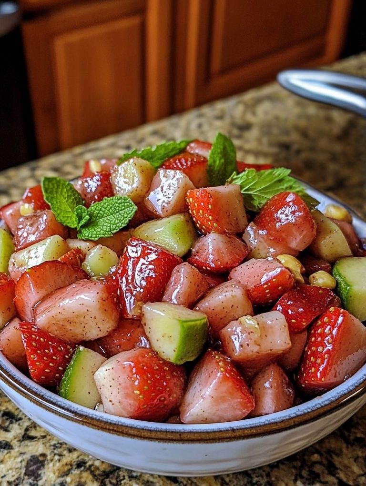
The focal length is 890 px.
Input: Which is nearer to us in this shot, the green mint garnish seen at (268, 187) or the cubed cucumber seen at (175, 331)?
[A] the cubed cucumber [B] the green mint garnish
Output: [A] the cubed cucumber
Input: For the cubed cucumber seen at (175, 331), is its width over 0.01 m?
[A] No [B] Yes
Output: [B] Yes
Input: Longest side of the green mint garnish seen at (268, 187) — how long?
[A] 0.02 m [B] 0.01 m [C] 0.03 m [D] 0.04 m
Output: [D] 0.04 m
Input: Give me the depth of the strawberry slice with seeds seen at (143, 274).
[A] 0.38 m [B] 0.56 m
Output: [A] 0.38 m
